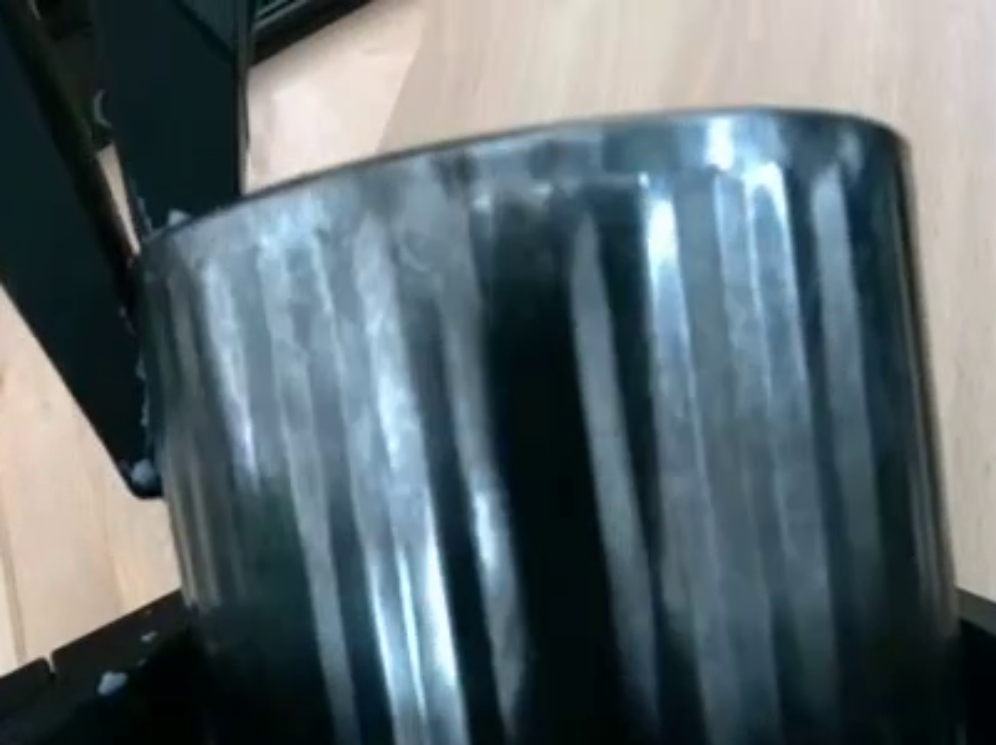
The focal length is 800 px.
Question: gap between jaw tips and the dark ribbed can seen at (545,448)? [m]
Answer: around 0.05 m

